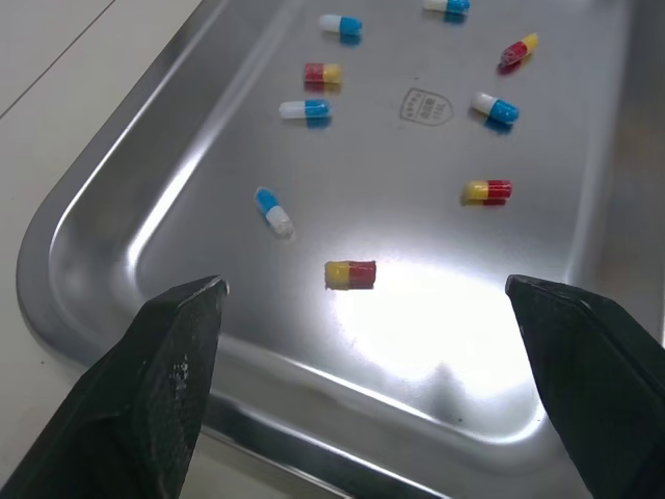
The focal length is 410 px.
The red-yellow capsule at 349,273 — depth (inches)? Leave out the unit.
5.7

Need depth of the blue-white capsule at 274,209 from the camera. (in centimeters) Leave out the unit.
15.6

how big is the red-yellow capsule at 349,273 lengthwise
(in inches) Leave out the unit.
0.7

